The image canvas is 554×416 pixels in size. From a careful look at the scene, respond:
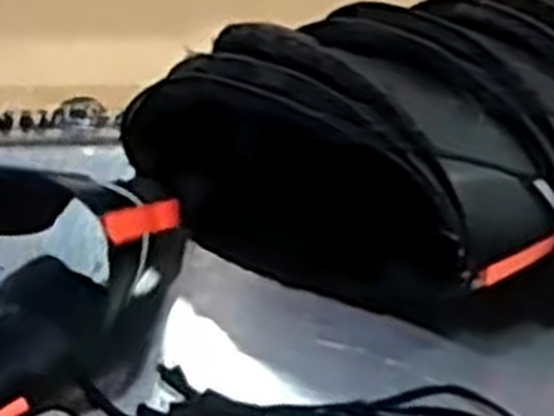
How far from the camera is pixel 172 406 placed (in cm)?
56.7

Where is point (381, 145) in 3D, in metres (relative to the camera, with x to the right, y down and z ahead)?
(0.052, -0.031, 0.538)

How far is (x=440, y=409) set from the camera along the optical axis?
57.7cm

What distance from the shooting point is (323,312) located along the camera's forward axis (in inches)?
24.32

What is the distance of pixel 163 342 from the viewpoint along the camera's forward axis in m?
0.595

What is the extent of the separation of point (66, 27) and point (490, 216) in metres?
0.393

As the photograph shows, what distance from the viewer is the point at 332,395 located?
599 mm

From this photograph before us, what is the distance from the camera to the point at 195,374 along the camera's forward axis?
0.590 m

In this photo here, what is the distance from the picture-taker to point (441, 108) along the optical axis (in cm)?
53.5

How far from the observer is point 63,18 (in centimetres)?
79.5

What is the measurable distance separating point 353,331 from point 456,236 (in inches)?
4.29

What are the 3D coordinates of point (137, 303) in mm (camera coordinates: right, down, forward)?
(-81, 55, 622)

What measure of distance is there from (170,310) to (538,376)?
220 mm

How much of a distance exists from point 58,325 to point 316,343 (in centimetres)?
14.4

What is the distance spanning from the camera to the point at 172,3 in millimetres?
806

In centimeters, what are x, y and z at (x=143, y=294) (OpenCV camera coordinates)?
(-7.8, 5.0, 62.2)

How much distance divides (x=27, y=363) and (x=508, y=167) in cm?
26.5

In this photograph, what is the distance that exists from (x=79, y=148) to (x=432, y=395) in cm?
28.2
